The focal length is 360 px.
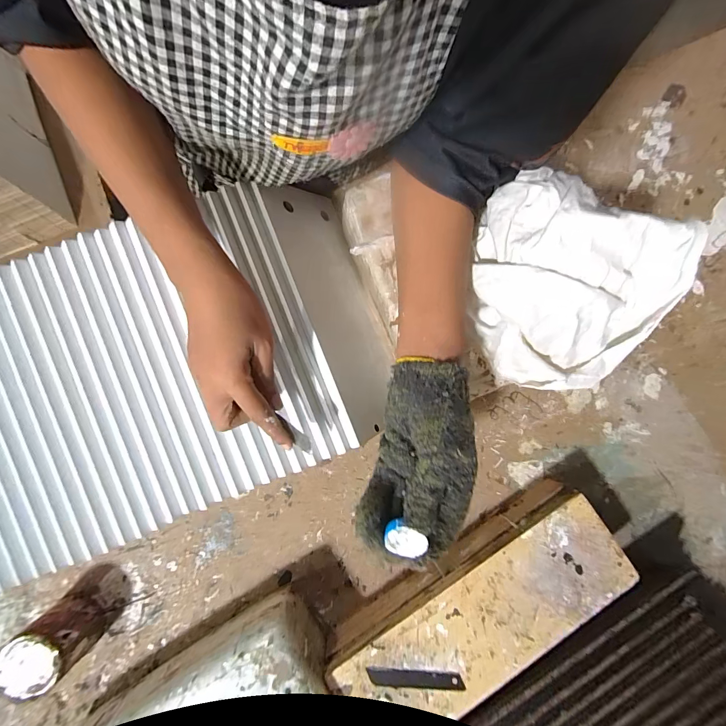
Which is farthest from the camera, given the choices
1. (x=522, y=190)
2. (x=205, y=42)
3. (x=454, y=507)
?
(x=522, y=190)

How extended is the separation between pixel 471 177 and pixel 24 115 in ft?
4.65

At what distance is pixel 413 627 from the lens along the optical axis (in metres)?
0.37

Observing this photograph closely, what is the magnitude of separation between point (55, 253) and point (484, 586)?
54.6cm

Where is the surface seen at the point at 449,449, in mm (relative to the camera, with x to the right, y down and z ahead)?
(63, 63, 262)

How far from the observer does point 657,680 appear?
0.36 metres

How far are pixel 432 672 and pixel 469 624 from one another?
0.191 ft

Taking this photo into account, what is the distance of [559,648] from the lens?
36.6 centimetres

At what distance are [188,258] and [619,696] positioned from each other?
563mm

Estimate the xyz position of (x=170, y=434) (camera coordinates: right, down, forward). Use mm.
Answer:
(-189, 70, 354)

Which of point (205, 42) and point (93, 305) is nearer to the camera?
point (205, 42)

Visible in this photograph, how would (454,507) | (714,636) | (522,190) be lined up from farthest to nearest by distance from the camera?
1. (714,636)
2. (522,190)
3. (454,507)

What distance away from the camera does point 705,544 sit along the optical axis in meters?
0.43

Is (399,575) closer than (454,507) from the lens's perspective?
No

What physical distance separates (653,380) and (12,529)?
0.72 m

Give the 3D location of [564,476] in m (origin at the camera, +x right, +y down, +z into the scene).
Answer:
(0.249, 0.140, 0.447)

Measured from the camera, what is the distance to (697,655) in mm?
355

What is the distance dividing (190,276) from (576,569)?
0.46 meters

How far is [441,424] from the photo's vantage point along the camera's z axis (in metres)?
0.27

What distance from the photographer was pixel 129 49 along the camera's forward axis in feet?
0.70

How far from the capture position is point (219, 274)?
27.5 centimetres

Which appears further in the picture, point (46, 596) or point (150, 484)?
point (46, 596)

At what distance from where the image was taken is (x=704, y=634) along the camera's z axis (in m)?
0.36
